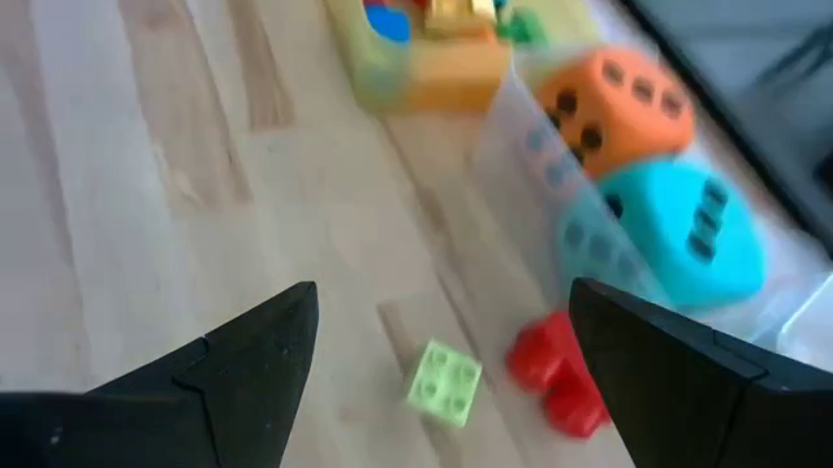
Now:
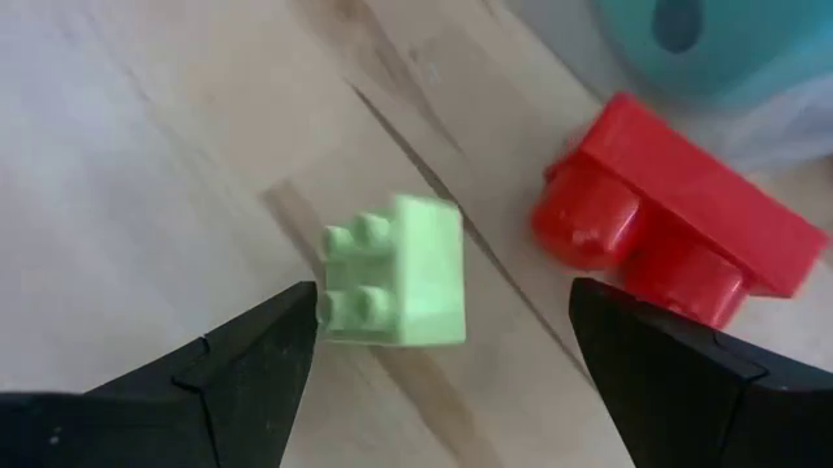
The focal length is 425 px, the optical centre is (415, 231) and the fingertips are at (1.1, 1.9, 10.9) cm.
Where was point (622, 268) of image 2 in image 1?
[549, 394]
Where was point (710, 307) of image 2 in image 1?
[584, 425]
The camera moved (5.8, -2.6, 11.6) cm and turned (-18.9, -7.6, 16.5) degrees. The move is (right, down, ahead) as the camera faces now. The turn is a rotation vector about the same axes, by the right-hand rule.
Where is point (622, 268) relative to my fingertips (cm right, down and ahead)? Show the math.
In image 1: (549, 394)
Lens distortion: small
Without the rotation = (549, 394) rotated by (18.9, 7.6, -16.5) degrees = (626, 201)
Shift in y = 201 - 268 = -67 px
Pixels from centre = 201 - 231 = -30 px
Depth = (focal length · move down - pixels from centre · move ahead) / shift = (425 · (-2.6) - (-30) · 11.6) / (-67) = (-1105 - (-348)) / (-67) = -757 / (-67) = 11.3 cm
Right of the camera = (x - centre x) · depth / focal length = (622 - 415) · 11.3 / 425 = 5.5 cm
Down from the camera = (y - centre y) · depth / focal length = (268 - 231) · 11.3 / 425 = 1.0 cm
Offset = (right, down, depth) - fingertips = (5.5, 1.0, 11.3) - (1.1, 1.9, 10.9) = (4.4, -0.9, 0.4) cm
Would the fingertips close on that exact spot? maybe
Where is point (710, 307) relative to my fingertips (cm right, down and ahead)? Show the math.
In image 1: (584, 425)
Lens distortion: small
Without the rotation = (584, 425) rotated by (18.9, 7.6, -16.5) degrees = (667, 220)
Shift in y = 220 - 307 = -87 px
Pixels from centre = 220 - 231 = -11 px
Depth = (focal length · move down - pixels from centre · move ahead) / shift = (425 · (-2.6) - (-11) · 11.6) / (-87) = (-1105 - (-127.6)) / (-87) = -977.4 / (-87) = 11.2 cm
Right of the camera = (x - centre x) · depth / focal length = (710 - 415) · 11.2 / 425 = 7.8 cm
Down from the camera = (y - centre y) · depth / focal length = (307 - 231) · 11.2 / 425 = 2.0 cm
Offset = (right, down, depth) - fingertips = (7.8, 2.0, 11.2) - (1.1, 1.9, 10.9) = (6.7, 0.1, 0.3) cm
Would the fingertips close on that exact spot? no
